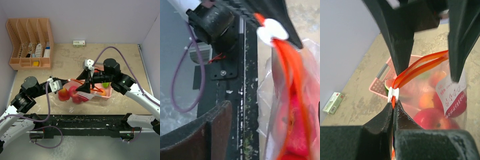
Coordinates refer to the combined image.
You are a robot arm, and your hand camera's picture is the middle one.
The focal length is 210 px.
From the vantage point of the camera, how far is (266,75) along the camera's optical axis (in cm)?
49.1

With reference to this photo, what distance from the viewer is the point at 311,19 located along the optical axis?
1.671 ft

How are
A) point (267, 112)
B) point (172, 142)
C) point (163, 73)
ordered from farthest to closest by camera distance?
point (163, 73)
point (267, 112)
point (172, 142)

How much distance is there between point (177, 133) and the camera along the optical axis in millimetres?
91

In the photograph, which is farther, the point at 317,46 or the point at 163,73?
the point at 163,73

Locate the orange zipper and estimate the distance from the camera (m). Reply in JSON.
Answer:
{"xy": [289, 69], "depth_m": 0.120}

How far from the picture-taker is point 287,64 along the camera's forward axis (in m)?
0.120

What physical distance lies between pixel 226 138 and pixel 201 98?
15.37 inches

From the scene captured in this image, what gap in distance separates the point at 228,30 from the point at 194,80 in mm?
152

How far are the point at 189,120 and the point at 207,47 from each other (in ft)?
0.629

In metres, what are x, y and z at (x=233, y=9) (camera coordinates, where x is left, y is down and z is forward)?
(0.004, -0.044, 0.131)

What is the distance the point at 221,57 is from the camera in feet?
1.770

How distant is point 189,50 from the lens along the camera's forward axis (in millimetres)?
584

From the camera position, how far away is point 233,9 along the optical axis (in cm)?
13.1

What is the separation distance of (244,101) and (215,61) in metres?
0.134

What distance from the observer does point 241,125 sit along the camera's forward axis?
0.461m

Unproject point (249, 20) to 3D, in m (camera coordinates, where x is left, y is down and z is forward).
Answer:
(-0.006, -0.038, 0.133)

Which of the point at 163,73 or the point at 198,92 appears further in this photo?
the point at 163,73
